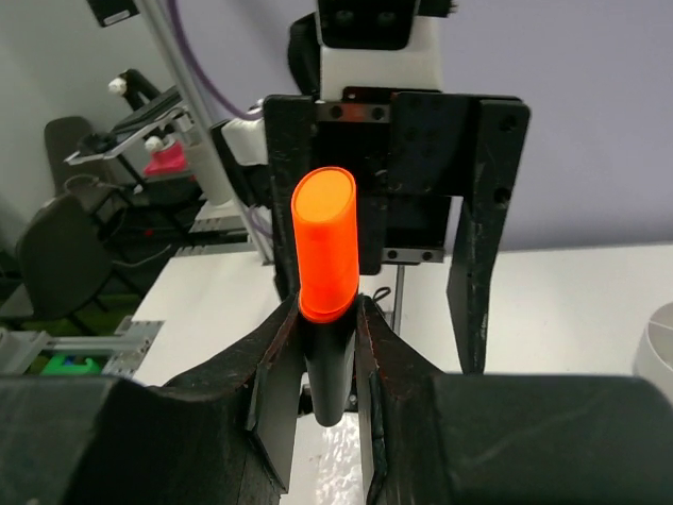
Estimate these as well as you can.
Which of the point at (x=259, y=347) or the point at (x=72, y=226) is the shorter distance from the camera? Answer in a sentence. Comparing the point at (x=259, y=347) and the point at (x=72, y=226), the smaller distance from the camera belongs to the point at (x=259, y=347).
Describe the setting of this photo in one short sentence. It is an indoor workspace with a white table, robotic equipment and chairs in the background.
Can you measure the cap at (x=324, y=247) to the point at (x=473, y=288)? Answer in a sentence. Taking depth into account, the cap at (x=324, y=247) and the point at (x=473, y=288) are 0.099 meters apart.
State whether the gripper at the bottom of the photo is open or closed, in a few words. Closed around an object
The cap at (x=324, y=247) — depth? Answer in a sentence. The range from the camera to the cap at (x=324, y=247) is 0.102 meters.
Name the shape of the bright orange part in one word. Cylindrical
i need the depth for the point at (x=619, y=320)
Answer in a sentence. From the look of it, the point at (x=619, y=320) is 0.663 meters from the camera.
